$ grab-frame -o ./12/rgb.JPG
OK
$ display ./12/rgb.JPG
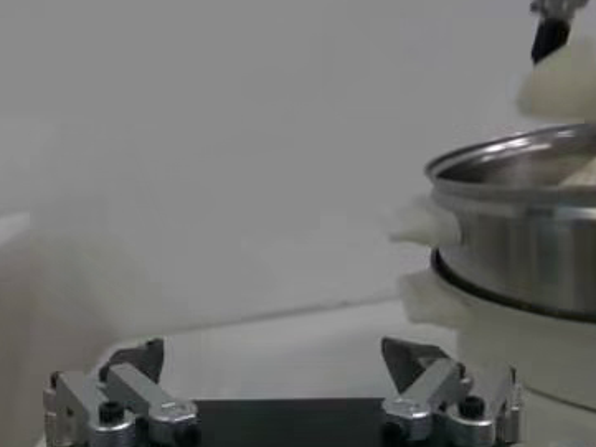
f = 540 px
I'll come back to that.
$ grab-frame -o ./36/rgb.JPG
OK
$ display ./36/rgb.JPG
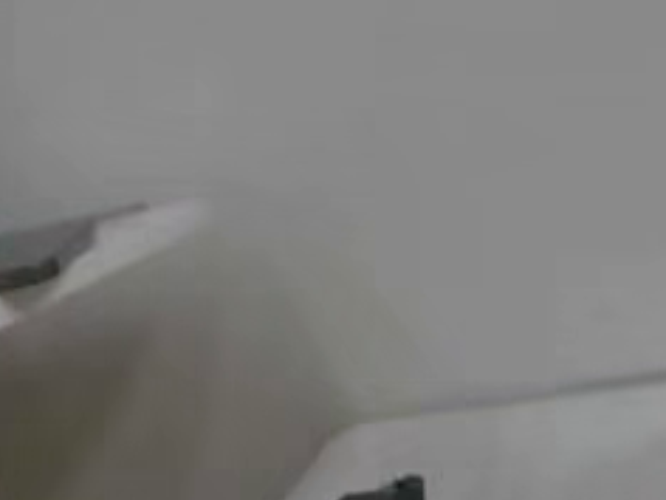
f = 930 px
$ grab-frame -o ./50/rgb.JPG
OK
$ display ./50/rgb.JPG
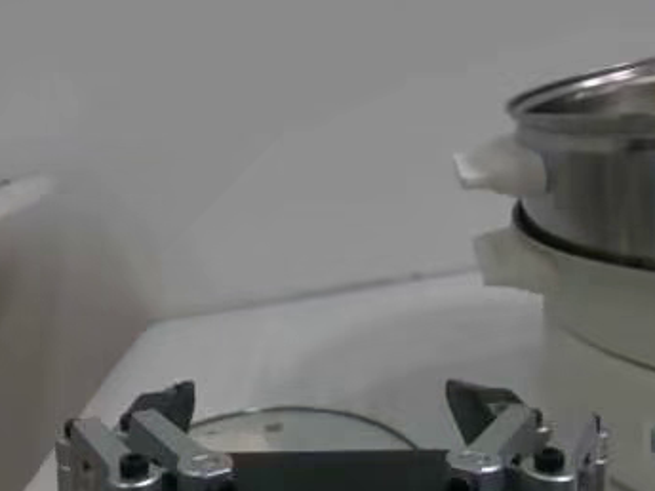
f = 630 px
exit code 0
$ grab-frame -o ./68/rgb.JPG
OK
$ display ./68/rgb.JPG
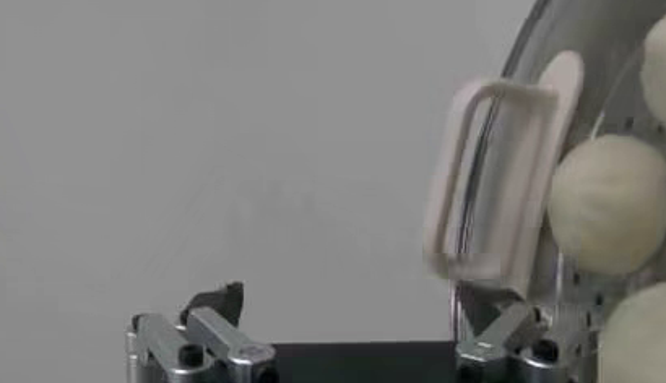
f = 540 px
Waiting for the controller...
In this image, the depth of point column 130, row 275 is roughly 0.575 m.
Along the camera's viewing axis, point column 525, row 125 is 0.331 m out.
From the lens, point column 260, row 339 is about 0.590 m away.
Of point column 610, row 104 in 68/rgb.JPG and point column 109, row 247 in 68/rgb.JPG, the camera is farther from point column 109, row 247 in 68/rgb.JPG.
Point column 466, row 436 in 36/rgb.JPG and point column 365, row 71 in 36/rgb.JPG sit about 0.293 m from each other.
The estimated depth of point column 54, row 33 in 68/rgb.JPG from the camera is 0.539 m.
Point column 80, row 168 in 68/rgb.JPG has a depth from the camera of 0.558 m.
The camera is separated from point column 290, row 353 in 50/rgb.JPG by 0.631 m.
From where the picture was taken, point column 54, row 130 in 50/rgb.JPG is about 0.728 m away.
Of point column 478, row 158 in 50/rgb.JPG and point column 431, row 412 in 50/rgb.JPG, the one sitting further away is point column 431, row 412 in 50/rgb.JPG.
